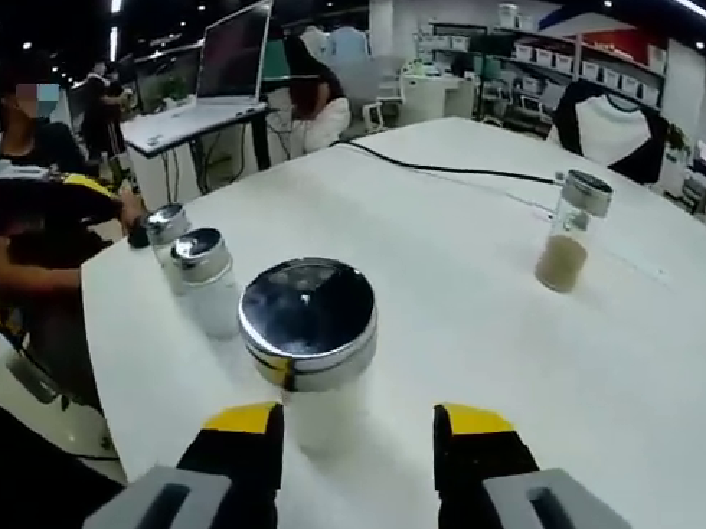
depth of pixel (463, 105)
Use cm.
Approx. 337.2 cm

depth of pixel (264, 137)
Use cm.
Approx. 75.0 cm

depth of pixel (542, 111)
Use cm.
Approx. 302.2 cm

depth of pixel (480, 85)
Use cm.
Approx. 285.0 cm

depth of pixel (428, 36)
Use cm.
Approx. 424.2 cm

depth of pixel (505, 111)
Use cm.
Approx. 375.4 cm

